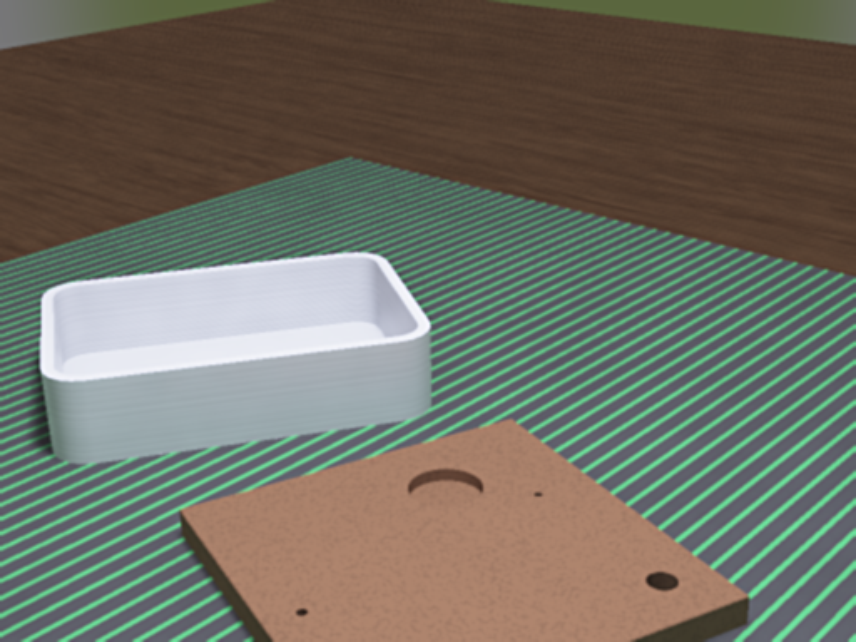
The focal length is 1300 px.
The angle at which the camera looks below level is 23 degrees.
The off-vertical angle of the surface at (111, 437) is 0 degrees.
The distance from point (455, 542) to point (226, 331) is 0.30 metres.
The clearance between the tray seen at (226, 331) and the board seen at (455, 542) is 0.05 metres.
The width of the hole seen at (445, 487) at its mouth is 0.04 metres.
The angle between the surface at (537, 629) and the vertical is 90 degrees.
